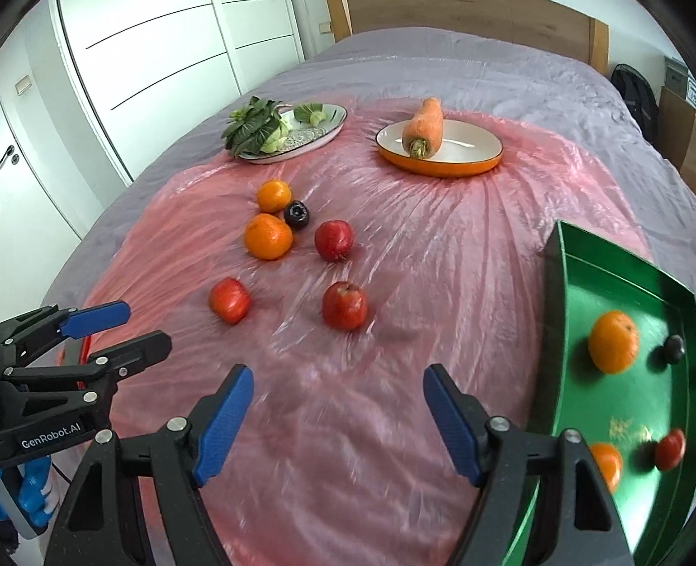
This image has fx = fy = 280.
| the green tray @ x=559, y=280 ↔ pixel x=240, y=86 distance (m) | 1.468 |
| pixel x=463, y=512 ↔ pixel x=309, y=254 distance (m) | 0.229 |
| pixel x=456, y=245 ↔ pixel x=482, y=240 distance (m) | 0.024 |
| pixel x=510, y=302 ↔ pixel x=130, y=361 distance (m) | 0.236 |
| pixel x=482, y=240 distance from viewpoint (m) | 0.208 |
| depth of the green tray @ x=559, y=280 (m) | 0.153 |
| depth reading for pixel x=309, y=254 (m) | 0.245 |
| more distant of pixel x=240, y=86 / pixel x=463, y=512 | pixel x=240, y=86 |
